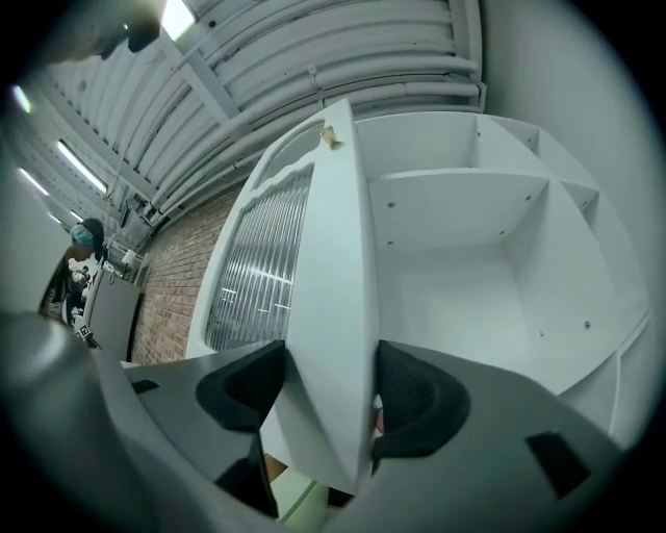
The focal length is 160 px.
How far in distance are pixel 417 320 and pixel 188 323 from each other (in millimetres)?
1063

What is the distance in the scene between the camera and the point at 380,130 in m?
0.375

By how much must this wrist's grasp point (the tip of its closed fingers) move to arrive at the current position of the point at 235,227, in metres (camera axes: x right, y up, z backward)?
(-0.132, 0.106, -0.099)

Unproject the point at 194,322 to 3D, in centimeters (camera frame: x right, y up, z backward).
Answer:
(-17.4, -7.4, -15.6)

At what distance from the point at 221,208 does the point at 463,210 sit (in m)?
1.466

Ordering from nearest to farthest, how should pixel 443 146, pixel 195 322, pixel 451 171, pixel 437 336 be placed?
1. pixel 195 322
2. pixel 451 171
3. pixel 437 336
4. pixel 443 146

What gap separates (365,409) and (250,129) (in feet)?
5.272

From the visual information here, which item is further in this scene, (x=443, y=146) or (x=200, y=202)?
(x=200, y=202)

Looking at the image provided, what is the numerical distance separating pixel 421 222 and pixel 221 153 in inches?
58.43

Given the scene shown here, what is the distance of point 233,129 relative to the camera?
2.593ft

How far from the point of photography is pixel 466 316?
299 millimetres

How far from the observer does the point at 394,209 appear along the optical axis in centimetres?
27.2

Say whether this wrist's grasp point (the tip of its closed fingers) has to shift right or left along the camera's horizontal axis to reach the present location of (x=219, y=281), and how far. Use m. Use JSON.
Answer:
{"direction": "left", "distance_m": 0.134}

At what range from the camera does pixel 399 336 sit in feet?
1.116

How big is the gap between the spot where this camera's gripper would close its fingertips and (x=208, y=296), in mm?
152

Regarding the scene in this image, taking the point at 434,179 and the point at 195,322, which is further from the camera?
the point at 434,179

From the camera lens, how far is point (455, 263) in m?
0.353

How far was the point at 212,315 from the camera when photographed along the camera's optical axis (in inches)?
6.05

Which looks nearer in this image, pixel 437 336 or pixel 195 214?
pixel 437 336

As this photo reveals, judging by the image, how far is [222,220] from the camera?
3.231 ft

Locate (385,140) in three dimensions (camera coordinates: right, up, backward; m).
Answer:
(0.168, 0.382, -0.397)

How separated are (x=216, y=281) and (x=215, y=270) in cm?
1.6

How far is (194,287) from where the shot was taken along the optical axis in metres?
0.771

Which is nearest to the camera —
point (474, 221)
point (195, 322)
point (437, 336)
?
point (195, 322)

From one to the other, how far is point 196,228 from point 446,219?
5.527 feet

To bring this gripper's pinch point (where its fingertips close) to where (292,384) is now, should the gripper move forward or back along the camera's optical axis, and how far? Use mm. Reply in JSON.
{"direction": "back", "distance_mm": 20}

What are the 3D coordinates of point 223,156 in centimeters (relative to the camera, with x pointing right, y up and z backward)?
(-85.4, 85.2, -95.9)
